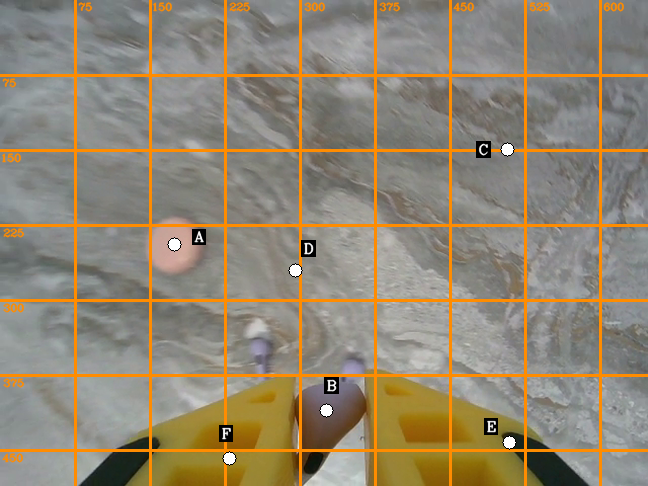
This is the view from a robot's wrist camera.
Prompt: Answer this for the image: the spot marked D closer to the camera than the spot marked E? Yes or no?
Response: No

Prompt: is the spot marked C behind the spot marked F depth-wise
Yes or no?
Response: Yes

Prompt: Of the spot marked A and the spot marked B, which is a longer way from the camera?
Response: The spot marked A

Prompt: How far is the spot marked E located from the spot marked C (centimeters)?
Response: About 28.4 cm

